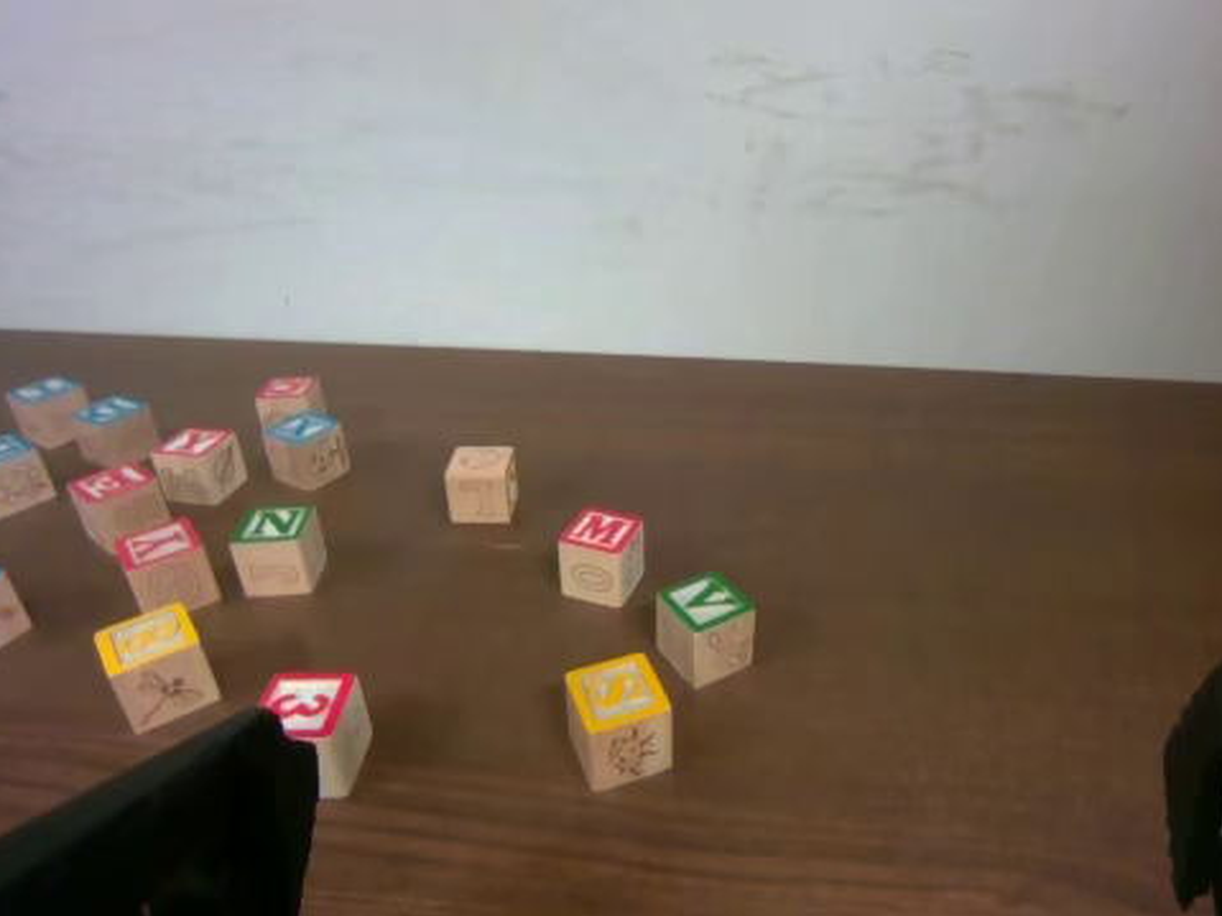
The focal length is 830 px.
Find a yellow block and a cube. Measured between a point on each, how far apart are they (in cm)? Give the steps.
Yellow block: pixel (616, 690), depth ≈ 29.0 cm
Cube: pixel (156, 667), depth ≈ 30.1 cm
Gap across the image ≈ 17.0 cm
Depth gap = 30.1 − 29.0 = 1.1 cm
Distance = √(gap across the image² + depth gap²) = √(17.0² + 1.1²) = 17.0 cm
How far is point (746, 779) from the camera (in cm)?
29.6
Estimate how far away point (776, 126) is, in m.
0.541
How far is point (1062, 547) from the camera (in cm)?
42.2
